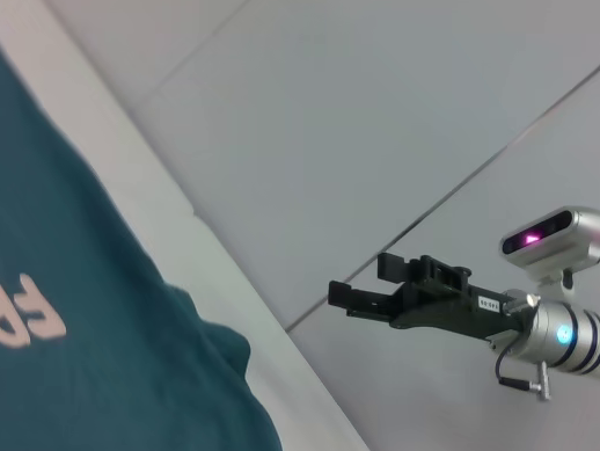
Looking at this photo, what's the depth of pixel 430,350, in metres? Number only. 0.818
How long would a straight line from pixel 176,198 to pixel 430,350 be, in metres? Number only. 0.358
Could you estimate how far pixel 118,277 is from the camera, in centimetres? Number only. 55.4
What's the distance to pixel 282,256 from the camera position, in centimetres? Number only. 88.7
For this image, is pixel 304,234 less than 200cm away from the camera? Yes
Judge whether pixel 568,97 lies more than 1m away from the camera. No
